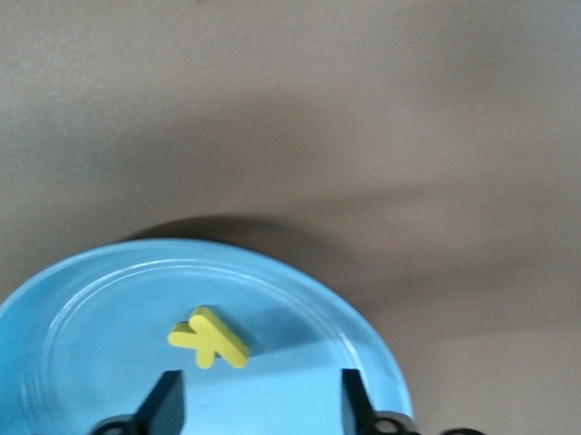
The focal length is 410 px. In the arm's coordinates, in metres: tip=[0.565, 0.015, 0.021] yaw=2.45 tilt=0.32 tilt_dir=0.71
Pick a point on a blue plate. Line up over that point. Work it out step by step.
Blue plate: pixel (73, 350)
Spot straight below the gripper: (267, 351)
Gap right in the image ≈ -0.090 m
Gap up in the image ≈ 0.001 m
Image right, in the arm's axes = (cos(yaw), sin(yaw)) = (cos(2.45), sin(2.45)) = (-0.770, 0.638)
Image up, in the arm's axes = (-sin(yaw), cos(yaw)) = (-0.638, -0.770)
Move = gap right × image right + gap up × image up = -0.090 × (-0.770, 0.638) + 0.001 × (-0.638, -0.770) = (0.069, -0.058) m
Goal = tip + move = (0.565, 0.015) + (0.069, -0.058) = (0.634, -0.043) m
Length of the move = √(0.069² + (-0.058)²) = 0.090 m
Already lined up (within 0.02 m)? 0.090 ≥ 0.02, so no
